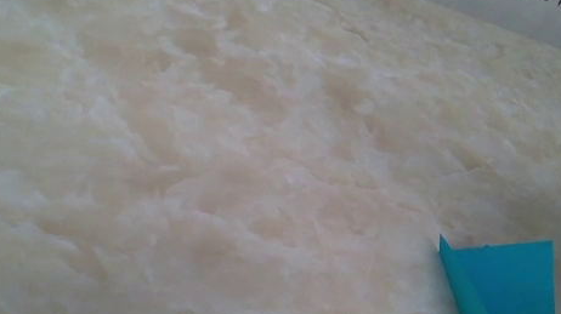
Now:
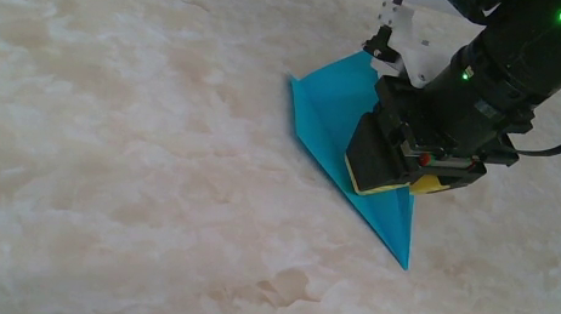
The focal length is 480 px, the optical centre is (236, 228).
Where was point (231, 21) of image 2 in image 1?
[387, 53]
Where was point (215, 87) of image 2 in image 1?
[364, 117]
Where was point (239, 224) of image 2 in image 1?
[371, 259]
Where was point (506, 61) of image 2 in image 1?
moved
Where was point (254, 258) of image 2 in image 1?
[381, 296]
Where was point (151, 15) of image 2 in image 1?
[311, 38]
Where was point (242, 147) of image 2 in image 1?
[383, 181]
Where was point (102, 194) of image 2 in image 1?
[244, 204]
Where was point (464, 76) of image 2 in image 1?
moved
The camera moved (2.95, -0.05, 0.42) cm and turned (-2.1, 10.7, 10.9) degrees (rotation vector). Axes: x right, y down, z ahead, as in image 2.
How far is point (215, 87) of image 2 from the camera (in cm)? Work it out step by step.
Same point in image 1: (364, 117)
Lens distortion: small
With the camera's turn undone = (364, 117) rotated by (2.1, -10.7, -10.9) degrees = (249, 88)
Parallax in x = 249 − 215 = 34 px
Pixels from centre = 249 − 236 = 13 px
Depth = (focal length × move right − pixels from centre × move ahead) ÷ parallax = (480 × 2.95 − 13 × 0.42) ÷ 34 = (1416 − 5.46) ÷ 34 = 1410.54 ÷ 34 = 41.5 cm
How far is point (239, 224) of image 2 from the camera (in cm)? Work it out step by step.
Same point in image 1: (371, 259)
Lens distortion: small
With the camera's turn undone = (371, 259) rotated by (2.1, -10.7, -10.9) degrees = (280, 224)
Parallax in x = 280 − 239 = 41 px
Pixels from centre = 280 − 236 = 44 px
Depth = (focal length × move right − pixels from centre × move ahead) ÷ parallax = (480 × 2.95 − 44 × 0.42) ÷ 41 = (1416 − 18.48) ÷ 41 = 1397.52 ÷ 41 = 34.1 cm
